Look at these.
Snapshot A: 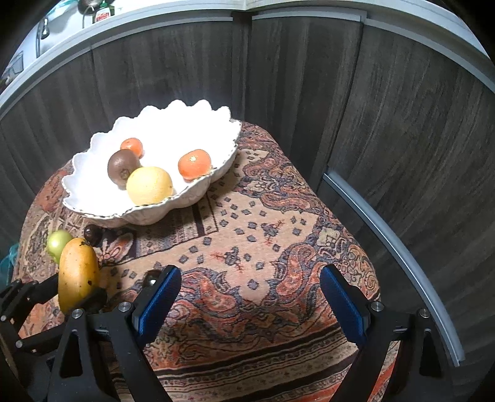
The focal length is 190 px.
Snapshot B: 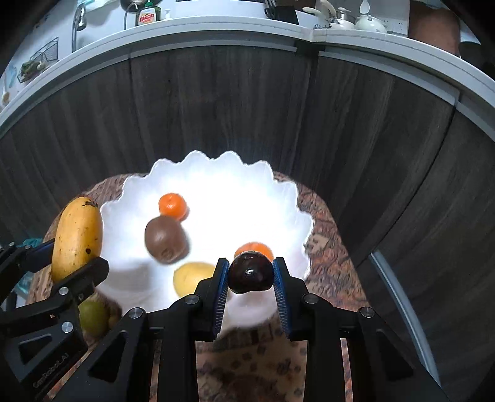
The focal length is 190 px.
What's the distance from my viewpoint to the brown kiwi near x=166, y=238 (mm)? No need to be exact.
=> The depth is 210 millimetres.
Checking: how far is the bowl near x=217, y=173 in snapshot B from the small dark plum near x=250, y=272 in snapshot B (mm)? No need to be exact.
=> Straight line: 237 millimetres.
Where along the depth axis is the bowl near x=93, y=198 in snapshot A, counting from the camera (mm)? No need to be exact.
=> I'd say 216 millimetres.
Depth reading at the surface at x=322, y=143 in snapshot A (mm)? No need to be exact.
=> 358 millimetres or so.
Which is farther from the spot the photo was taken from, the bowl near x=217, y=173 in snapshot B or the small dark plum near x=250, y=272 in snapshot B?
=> Looks like the bowl.
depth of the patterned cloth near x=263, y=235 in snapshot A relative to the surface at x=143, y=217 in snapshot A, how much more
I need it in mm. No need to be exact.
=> Roughly 48 millimetres farther from the camera.
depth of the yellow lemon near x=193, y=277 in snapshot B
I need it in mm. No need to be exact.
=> Roughly 172 millimetres.
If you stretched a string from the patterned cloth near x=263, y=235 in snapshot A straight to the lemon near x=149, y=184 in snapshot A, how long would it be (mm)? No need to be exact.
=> Roughly 139 millimetres in a straight line.
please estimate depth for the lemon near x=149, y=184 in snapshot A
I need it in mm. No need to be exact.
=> Looks like 188 millimetres.
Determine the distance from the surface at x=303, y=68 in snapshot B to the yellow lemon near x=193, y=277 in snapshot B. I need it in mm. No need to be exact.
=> Roughly 526 millimetres in a straight line.
